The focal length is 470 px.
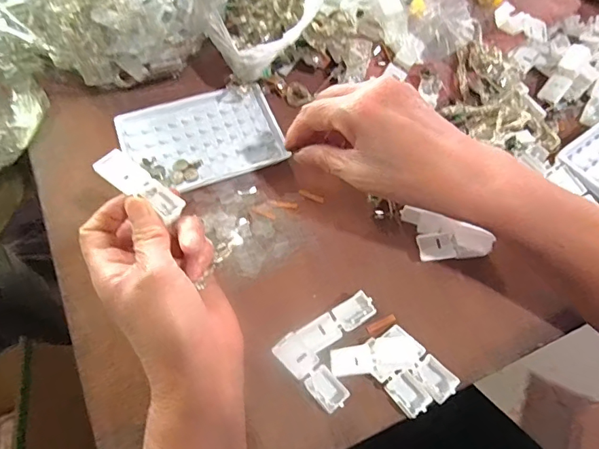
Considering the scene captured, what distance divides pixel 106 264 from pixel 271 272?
0.398 feet

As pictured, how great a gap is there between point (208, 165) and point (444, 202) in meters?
0.203

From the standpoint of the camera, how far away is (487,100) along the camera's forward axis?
0.403 m

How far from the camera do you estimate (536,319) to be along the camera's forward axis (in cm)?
33.7

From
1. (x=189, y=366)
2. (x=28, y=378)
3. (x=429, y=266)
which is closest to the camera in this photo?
(x=189, y=366)

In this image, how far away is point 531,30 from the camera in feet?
1.408

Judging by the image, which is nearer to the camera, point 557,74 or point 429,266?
point 429,266

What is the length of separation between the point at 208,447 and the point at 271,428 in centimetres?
7.0

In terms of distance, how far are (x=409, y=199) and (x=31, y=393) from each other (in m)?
0.490

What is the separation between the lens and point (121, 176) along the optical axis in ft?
0.932

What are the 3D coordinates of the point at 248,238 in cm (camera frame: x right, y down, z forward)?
(-3.8, 1.1, 35.9)

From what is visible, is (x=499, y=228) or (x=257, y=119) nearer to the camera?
(x=499, y=228)

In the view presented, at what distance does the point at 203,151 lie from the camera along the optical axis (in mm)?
400

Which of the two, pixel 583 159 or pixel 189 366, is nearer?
pixel 189 366

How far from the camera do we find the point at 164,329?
0.241 metres

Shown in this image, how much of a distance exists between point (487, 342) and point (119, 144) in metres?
0.330

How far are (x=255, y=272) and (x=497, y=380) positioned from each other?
35.72 inches

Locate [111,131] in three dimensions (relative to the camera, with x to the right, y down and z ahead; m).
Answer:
(-0.162, -0.080, 0.407)

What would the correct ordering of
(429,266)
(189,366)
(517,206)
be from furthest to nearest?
1. (429,266)
2. (517,206)
3. (189,366)

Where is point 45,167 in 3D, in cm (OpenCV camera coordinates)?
(-20.8, -4.6, 38.7)

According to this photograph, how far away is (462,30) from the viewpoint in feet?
1.341

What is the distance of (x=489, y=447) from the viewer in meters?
0.523

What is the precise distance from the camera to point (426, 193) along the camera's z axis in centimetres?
27.2
